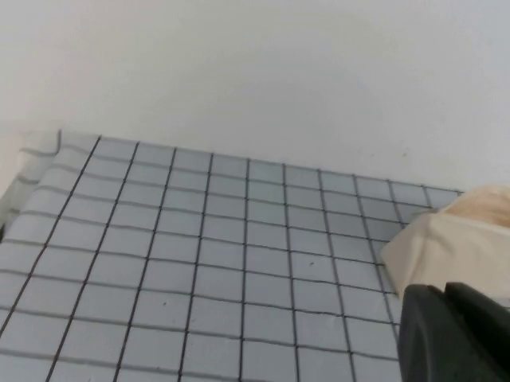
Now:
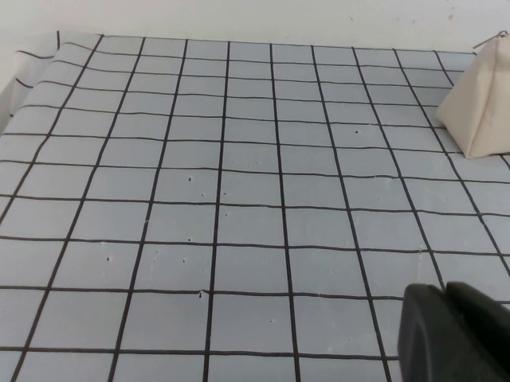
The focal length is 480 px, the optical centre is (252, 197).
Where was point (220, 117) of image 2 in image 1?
[197, 236]
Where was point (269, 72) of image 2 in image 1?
[244, 190]
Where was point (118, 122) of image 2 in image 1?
[108, 235]
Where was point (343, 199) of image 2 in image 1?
[292, 335]
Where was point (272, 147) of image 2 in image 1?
[239, 273]
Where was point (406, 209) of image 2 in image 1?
[343, 350]
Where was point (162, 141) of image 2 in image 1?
[145, 258]
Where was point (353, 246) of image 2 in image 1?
out of view
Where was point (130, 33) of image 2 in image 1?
[125, 137]
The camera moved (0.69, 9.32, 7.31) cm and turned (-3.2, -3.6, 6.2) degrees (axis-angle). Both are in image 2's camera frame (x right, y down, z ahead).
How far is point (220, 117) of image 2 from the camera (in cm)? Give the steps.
In image 1: (197, 236)
Lens distortion: small
Corrected for the turn = (197, 236) rotated by (3.2, 3.6, -6.2) degrees = (230, 213)
Shift in y = 213 - 117 = 96 px
Pixels from centre = 213 - 197 = 16 px
Depth = (focal length × move down - pixels from centre × move ahead) / shift = (480 × 9.32 - 16 × 7.31) / 96 = (4473.6 - 116.96) / 96 = 4356.64 / 96 = 45.4 cm
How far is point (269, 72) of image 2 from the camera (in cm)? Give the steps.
In image 1: (244, 190)
Lens distortion: small
Corrected for the turn = (244, 190) rotated by (3.2, 3.6, -6.2) degrees = (272, 162)
Shift in y = 162 - 72 = 90 px
Pixels from centre = 162 - 197 = -35 px
Depth = (focal length × move down - pixels from centre × move ahead) / shift = (480 × 9.32 - (-35) × 7.31) / 90 = (4473.6 - (-255.85)) / 90 = 4729.45 / 90 = 52.5 cm
